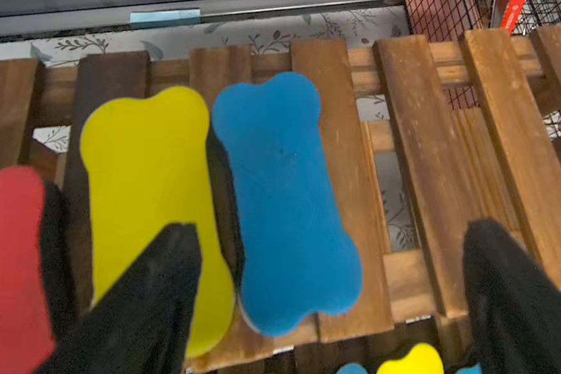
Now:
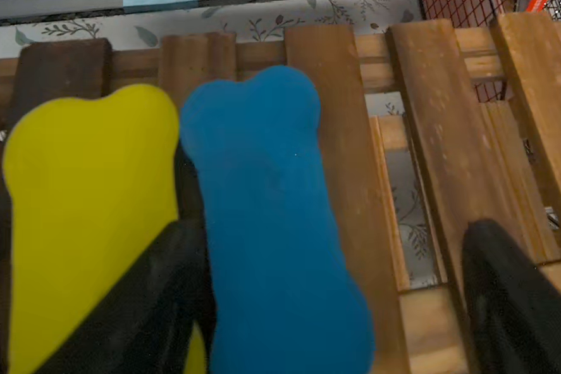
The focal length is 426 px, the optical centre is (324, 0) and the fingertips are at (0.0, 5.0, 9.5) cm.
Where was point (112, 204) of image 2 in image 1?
[165, 174]
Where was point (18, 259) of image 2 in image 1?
[94, 217]
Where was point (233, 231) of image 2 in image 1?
[254, 198]
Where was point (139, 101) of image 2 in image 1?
[179, 100]
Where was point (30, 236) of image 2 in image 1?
[102, 201]
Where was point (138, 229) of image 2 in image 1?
[181, 197]
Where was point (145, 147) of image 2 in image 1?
[185, 136]
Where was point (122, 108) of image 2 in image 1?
[166, 106]
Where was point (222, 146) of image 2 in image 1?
[244, 135]
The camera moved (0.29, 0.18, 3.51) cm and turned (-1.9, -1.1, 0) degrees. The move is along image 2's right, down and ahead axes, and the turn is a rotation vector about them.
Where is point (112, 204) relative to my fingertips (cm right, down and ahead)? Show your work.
Match in image 1: (165, 174)
Lens distortion: small
With the camera's turn undone = (165, 174) rotated by (1.9, 1.1, 0) degrees = (176, 157)
Shift in x = 176 - 112 = 64 px
Pixels from centre = 176 - 324 = -148 px
Depth = (focal length * move right - pixels from centre * move ahead) / shift = (426 * 0.29 - (-148) * 3.51) / 64 = (123.54 - (-519.48)) / 64 = 643.02 / 64 = 10.0 cm
Right of the camera ~ -5.0 cm
Down from the camera ~ 4.5 cm
Offset = (right, down, depth) - fingertips = (-5.0, 4.5, 10.0) - (0.0, 5.0, 9.5) = (-5.0, -0.5, 0.5) cm
Between the fingers? maybe
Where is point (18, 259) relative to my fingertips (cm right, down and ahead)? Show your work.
Match in image 1: (94, 217)
Lens distortion: small
With the camera's turn undone = (94, 217) rotated by (1.9, 1.1, 0) degrees = (108, 197)
Shift in x = 108 - 18 = 90 px
Pixels from centre = 108 - 324 = -216 px
Depth = (focal length * move right - pixels from centre * move ahead) / shift = (426 * 0.29 - (-216) * 3.51) / 90 = (123.54 - (-758.16)) / 90 = 881.7 / 90 = 9.8 cm
Right of the camera ~ -7.1 cm
Down from the camera ~ 5.6 cm
Offset = (right, down, depth) - fingertips = (-7.1, 5.6, 9.8) - (0.0, 5.0, 9.5) = (-7.1, 0.6, 0.3) cm
Between the fingers? no
